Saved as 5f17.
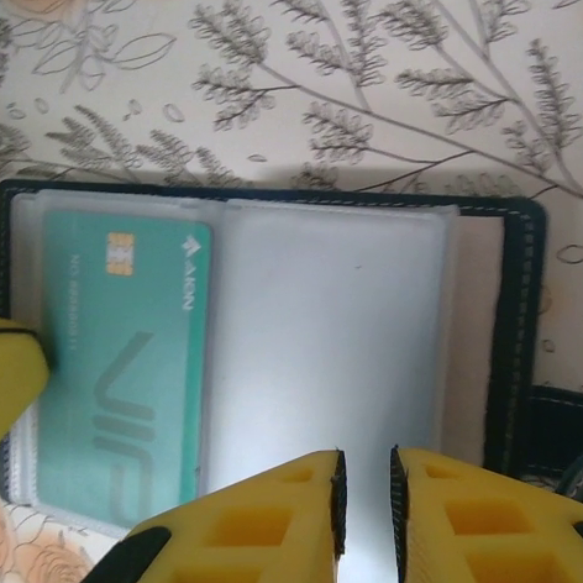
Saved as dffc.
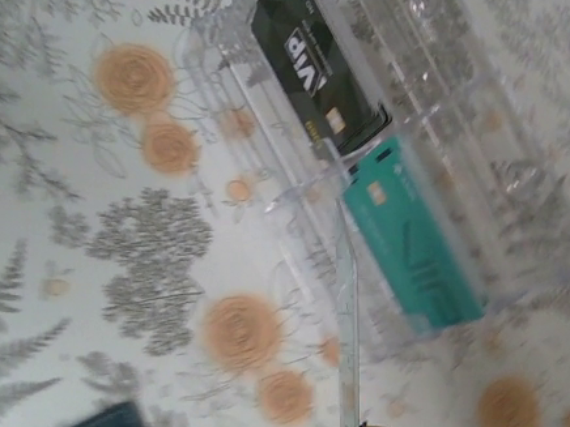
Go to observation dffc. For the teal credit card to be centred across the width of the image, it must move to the left.
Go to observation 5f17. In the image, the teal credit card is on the left.
